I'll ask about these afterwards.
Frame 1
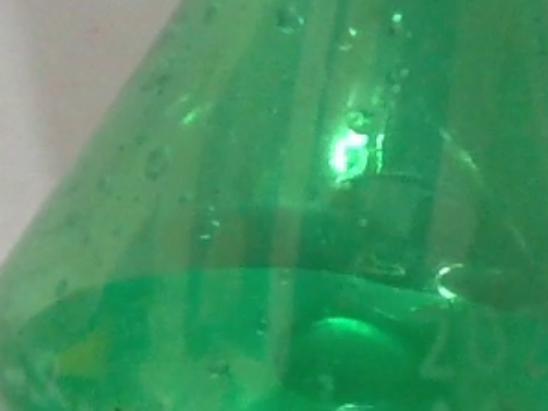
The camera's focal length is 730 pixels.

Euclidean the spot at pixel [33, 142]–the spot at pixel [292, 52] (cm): 4.0
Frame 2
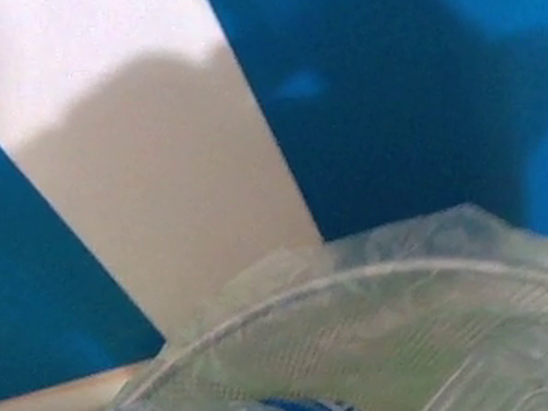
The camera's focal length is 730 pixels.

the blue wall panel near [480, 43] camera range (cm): 33.3
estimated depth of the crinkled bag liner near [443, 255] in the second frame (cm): 26.5
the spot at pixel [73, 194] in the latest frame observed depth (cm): 37.9
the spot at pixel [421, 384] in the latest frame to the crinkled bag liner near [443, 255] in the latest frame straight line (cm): 7.3
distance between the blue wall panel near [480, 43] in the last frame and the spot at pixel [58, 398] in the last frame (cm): 37.2
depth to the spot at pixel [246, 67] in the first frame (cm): 8.7
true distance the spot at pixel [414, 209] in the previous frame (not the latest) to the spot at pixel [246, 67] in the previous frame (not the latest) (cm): 2.6
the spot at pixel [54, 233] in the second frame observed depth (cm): 39.7
